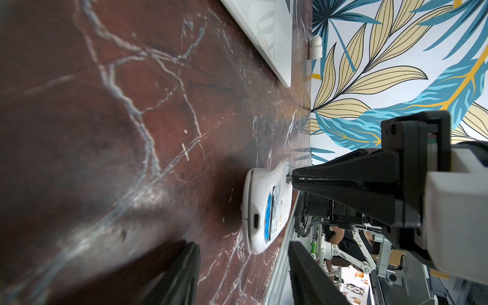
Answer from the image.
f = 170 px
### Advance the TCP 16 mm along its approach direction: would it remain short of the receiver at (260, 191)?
yes

